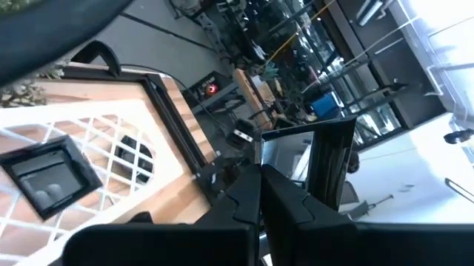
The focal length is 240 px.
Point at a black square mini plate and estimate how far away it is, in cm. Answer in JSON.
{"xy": [49, 171], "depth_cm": 21.8}
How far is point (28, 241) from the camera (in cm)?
19.0
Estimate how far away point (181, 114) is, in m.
0.775
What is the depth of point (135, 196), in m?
0.298
